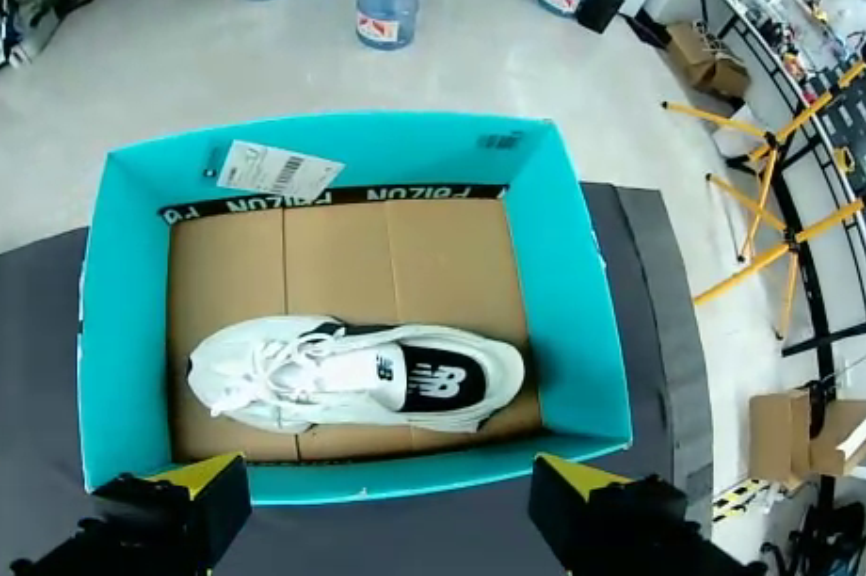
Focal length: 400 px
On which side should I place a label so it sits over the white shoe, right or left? left
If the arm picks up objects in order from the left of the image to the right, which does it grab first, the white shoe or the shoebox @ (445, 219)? the white shoe
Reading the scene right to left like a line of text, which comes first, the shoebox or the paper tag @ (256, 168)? the shoebox
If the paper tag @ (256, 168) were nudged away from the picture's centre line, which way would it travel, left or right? left
